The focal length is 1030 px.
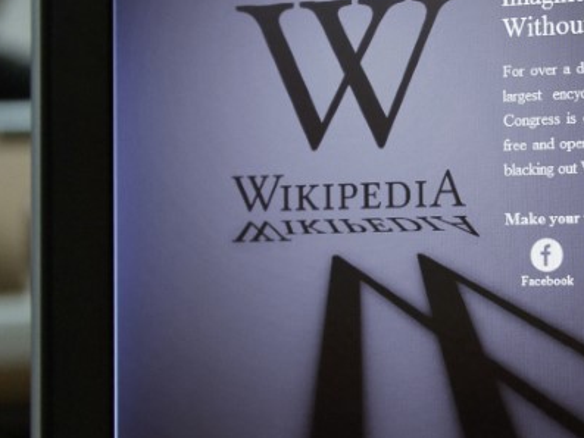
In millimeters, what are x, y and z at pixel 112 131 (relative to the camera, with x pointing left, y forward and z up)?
(86, 504, 42)

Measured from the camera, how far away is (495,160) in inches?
17.8

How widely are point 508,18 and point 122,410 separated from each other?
25 cm

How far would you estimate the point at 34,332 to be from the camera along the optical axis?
51cm

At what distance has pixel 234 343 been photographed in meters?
0.48

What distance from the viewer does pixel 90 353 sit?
0.50 m

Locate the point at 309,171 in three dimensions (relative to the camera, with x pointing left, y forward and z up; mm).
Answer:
(-8, 478, 22)

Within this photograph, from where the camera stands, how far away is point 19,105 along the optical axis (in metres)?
3.41

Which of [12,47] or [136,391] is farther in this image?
[12,47]

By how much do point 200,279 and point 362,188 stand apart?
0.09 meters

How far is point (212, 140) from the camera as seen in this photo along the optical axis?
0.49m

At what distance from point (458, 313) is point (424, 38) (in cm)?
13

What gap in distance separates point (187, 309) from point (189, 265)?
0.07 feet

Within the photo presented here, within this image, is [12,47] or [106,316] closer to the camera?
[106,316]

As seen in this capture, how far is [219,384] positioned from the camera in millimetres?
478

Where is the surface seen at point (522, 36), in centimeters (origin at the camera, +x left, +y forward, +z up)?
(-10, 45, 8)

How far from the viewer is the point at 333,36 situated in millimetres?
479

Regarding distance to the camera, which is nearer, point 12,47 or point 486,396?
point 486,396

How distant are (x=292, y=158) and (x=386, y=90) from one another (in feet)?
0.18

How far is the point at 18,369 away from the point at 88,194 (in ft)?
6.87

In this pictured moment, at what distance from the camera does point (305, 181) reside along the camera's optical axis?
0.48 meters
